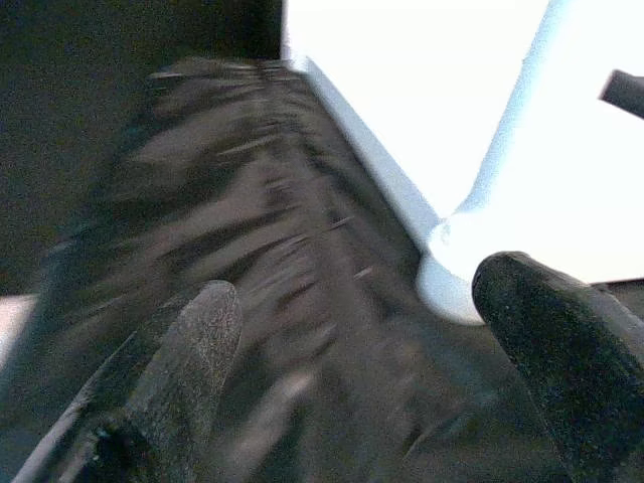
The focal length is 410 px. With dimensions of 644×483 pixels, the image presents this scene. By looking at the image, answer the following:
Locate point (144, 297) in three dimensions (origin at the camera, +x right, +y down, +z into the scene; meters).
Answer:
(-0.088, 0.027, 0.197)

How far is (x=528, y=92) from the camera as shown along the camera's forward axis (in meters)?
0.16

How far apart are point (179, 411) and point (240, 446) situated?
91 mm

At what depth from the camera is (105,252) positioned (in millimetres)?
217

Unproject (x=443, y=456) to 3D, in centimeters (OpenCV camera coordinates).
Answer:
(4.3, 8.1, 15.3)

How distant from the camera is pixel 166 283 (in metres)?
0.20

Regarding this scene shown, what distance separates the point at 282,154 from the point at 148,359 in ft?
0.90

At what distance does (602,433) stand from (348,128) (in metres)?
0.33

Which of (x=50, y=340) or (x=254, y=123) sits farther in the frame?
(x=254, y=123)

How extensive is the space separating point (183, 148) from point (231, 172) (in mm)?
51

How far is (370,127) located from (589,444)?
0.950 feet

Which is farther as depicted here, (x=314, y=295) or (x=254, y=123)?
(x=254, y=123)

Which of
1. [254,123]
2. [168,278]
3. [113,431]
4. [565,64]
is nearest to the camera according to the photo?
[113,431]

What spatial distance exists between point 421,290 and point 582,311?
0.512ft

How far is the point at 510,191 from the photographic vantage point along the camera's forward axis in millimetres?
184

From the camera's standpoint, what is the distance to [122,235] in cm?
22.8

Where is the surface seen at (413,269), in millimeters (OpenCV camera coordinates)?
(50, 17, 240)

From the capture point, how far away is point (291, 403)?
16.3cm

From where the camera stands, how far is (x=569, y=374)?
0.07 metres

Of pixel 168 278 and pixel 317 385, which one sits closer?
pixel 317 385

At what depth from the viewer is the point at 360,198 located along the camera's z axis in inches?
11.46

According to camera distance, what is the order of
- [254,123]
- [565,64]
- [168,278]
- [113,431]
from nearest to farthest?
[113,431] → [565,64] → [168,278] → [254,123]

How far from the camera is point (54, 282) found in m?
0.20
